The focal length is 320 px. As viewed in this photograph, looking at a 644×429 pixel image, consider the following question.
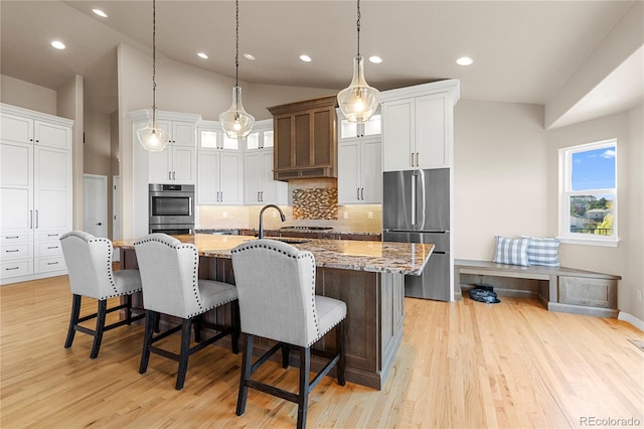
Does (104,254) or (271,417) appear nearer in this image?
(271,417)

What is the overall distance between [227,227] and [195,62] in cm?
298

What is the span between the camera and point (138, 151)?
5148 mm

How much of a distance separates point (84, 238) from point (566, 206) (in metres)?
5.17

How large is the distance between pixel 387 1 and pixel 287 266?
2483 millimetres

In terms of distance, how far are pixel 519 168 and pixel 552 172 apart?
0.37 m

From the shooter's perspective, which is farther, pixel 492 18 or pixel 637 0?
pixel 492 18

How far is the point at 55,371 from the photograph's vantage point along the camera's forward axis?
226 cm

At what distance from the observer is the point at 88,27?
464 centimetres

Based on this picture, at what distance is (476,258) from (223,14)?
14.9ft

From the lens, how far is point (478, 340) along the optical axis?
2.78 metres

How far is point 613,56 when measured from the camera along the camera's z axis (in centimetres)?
251

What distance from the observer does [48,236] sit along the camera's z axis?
5.42 metres

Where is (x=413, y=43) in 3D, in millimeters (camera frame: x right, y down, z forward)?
(946, -1772, 3297)

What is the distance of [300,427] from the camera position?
1557 mm

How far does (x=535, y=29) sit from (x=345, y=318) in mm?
2856

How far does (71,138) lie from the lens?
5.74 metres

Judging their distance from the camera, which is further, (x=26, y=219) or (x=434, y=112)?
(x=26, y=219)

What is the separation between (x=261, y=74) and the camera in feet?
17.8

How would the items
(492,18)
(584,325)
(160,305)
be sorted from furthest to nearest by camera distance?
(584,325) > (492,18) > (160,305)

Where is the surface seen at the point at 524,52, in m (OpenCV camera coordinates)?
(1.96, -1.56, 3.07)

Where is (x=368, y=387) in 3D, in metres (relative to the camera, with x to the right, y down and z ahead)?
(0.30, 1.10, 2.02)

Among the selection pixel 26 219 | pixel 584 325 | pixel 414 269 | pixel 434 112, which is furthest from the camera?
pixel 26 219
